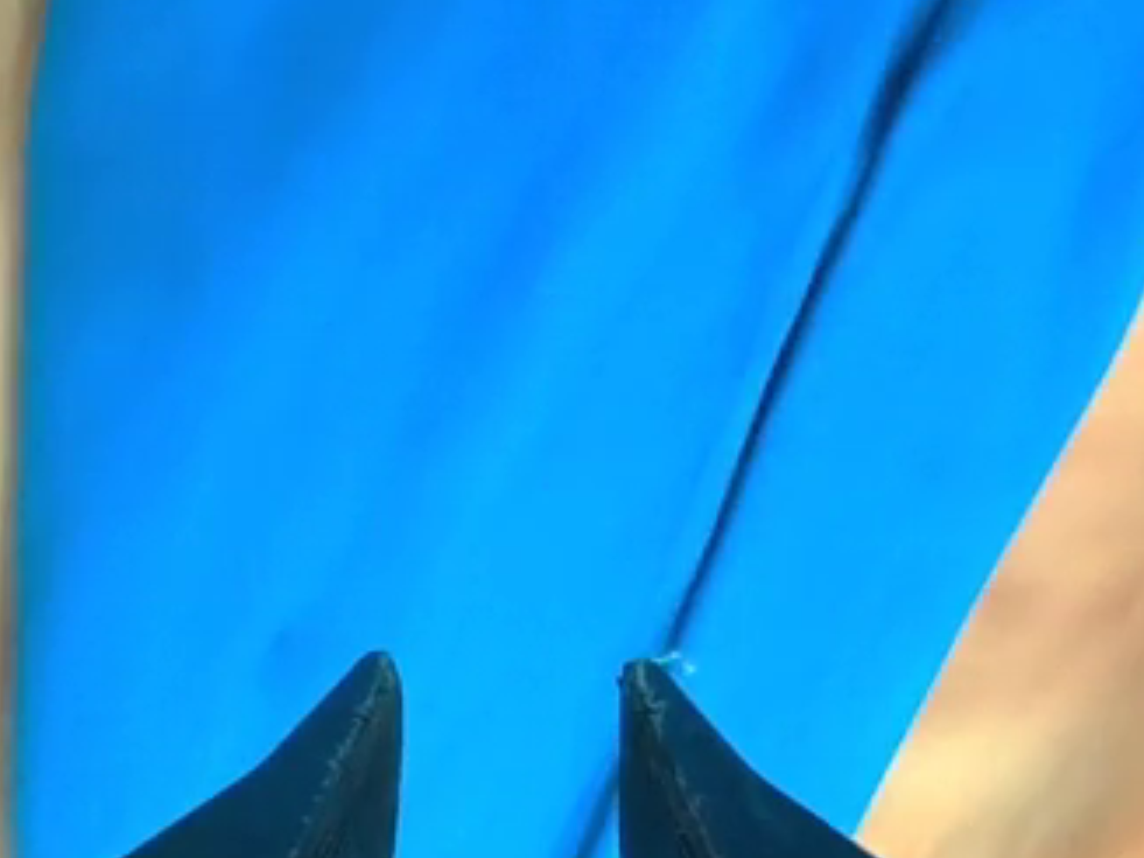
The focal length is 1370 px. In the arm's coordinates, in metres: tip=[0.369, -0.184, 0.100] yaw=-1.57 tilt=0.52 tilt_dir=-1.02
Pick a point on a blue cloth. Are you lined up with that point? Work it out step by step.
Blue cloth: pixel (530, 8)
Going straight down, the gripper lands at: (276, 360)
Error right in the picture ~ 0.042 m
Error up in the picture ~ 0.049 m
Picture right, in the arm's axes = (cos(yaw), sin(yaw)) = (cos(-1.57), sin(-1.57)) = (0.001, -1.000)
Picture up, in the arm's axes = (-sin(yaw), cos(yaw)) = (1.000, 0.001)
Move = error right * picture right + error up * picture up = 0.042 * (0.001, -1.000) + 0.049 * (1.000, 0.001) = (0.049, -0.042) m
Goal = tip + move = (0.369, -0.184) + (0.049, -0.042) = (0.418, -0.226) m
Length of the move = sqrt(0.049**2 + (-0.042)**2) = 0.065 m
Lined up (within 0.02 m)? 0.065 >= 0.02, so no
